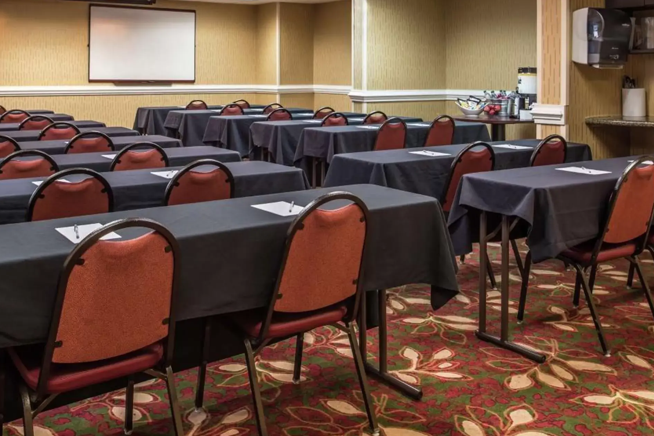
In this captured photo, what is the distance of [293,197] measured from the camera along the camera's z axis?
10.6ft

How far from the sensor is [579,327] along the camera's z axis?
4125 millimetres

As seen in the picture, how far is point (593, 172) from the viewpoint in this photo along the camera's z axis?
4253 mm

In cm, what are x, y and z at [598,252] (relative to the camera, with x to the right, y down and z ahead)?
(131, 17, 376)

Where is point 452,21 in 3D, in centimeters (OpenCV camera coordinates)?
(201, -315, 1211)

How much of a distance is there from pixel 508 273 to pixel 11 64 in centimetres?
1095

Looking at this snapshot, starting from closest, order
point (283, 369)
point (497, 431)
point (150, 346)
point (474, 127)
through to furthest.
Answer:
point (150, 346)
point (497, 431)
point (283, 369)
point (474, 127)

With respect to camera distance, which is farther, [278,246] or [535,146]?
[535,146]

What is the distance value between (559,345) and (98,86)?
11350 mm

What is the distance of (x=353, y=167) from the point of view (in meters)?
5.17

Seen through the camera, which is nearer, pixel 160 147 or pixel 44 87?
pixel 160 147

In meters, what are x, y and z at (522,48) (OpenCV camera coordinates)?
(2.83, -2.47, 11.11)

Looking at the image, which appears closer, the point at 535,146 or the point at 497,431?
the point at 497,431

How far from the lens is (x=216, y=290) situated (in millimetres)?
2538

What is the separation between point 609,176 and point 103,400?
280 cm

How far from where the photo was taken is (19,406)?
8.45 ft

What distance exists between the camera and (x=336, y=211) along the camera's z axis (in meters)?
2.56

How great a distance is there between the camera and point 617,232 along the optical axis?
3.79 meters

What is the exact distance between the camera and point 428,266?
3.11 metres

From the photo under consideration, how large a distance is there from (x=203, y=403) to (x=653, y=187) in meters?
2.44

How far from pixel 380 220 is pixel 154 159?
88.5 inches

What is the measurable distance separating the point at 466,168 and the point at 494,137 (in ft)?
16.2

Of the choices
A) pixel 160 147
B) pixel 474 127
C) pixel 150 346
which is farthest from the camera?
pixel 474 127
